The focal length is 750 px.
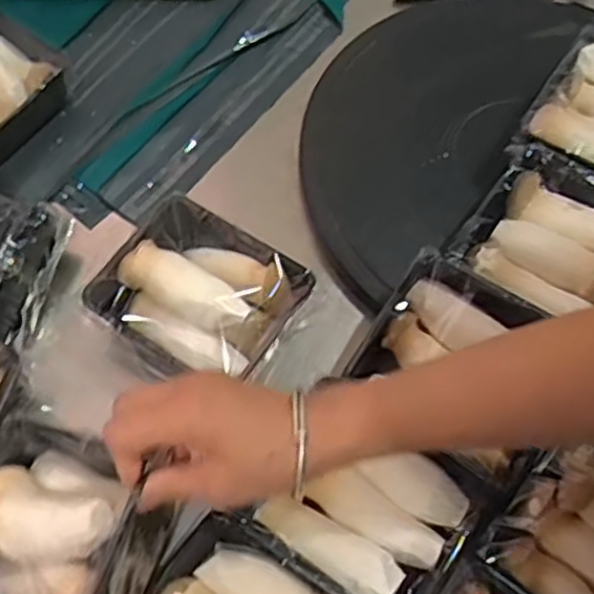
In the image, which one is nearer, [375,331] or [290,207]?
[375,331]

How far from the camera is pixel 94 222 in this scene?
64.9cm

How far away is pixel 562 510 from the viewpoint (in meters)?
0.501

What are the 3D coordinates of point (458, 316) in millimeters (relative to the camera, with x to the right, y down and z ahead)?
(118, 14, 557)

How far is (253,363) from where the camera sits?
563mm

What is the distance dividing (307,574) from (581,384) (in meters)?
0.207

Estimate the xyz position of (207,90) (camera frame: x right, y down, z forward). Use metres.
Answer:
(-0.087, -0.200, 0.720)

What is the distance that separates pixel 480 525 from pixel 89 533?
24.6 centimetres

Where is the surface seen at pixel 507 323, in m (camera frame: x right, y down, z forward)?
(0.152, 0.019, 0.554)

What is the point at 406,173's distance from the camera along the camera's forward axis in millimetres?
660

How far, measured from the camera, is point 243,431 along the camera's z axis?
40.4cm

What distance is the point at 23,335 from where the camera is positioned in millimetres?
583

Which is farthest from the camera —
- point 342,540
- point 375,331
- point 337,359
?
point 337,359

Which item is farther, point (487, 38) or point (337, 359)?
point (487, 38)

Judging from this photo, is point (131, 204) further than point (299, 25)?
No

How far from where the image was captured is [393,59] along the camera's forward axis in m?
0.690

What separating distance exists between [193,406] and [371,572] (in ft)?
0.582

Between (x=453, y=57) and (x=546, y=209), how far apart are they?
0.189 metres

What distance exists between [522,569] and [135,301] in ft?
1.099

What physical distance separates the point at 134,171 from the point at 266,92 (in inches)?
6.18

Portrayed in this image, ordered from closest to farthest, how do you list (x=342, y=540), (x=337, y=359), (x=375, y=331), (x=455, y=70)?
(x=342, y=540)
(x=375, y=331)
(x=337, y=359)
(x=455, y=70)

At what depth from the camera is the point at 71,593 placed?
0.438 metres

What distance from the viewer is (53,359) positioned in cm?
59.4
